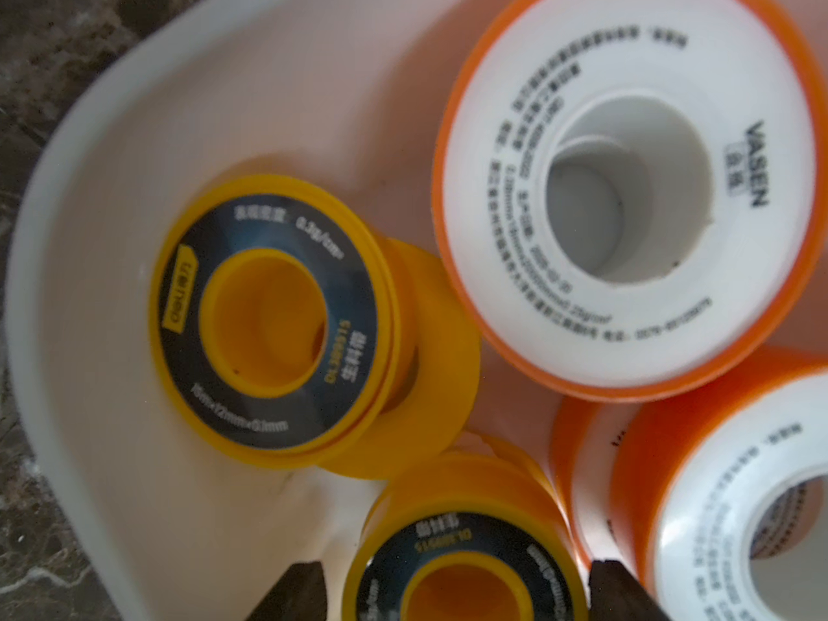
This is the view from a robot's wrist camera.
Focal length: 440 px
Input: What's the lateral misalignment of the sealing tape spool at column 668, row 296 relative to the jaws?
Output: Right by 4.0 cm.
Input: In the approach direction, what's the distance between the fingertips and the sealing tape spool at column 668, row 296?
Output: About 1.3 cm.
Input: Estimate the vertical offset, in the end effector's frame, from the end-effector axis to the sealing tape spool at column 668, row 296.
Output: Up by 5.7 cm.
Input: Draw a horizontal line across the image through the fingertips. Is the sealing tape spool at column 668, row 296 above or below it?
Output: Above.
